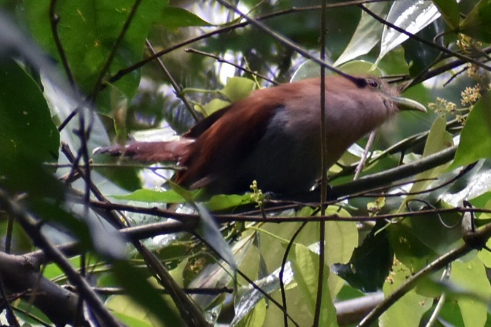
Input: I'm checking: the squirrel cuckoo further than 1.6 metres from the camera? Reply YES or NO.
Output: NO
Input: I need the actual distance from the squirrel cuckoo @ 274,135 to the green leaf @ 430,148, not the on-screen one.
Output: 0.129 metres
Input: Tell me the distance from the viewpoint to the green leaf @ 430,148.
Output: 0.685 metres
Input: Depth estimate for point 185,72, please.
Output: 1.010 metres
